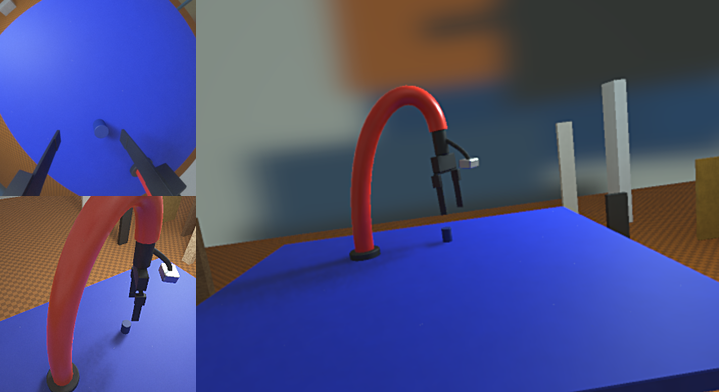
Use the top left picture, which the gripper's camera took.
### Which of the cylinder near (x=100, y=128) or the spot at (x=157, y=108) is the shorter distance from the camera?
It looks like the cylinder near (x=100, y=128) is nearer.

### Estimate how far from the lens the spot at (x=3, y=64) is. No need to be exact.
Maybe 18 centimetres.

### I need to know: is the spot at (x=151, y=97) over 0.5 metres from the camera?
no

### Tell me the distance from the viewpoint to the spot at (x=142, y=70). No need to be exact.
Close to 23 centimetres.

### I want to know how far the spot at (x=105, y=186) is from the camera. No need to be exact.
Roughly 26 centimetres.

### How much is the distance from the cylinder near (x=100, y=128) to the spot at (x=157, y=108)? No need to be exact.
My estimate is 19 centimetres.

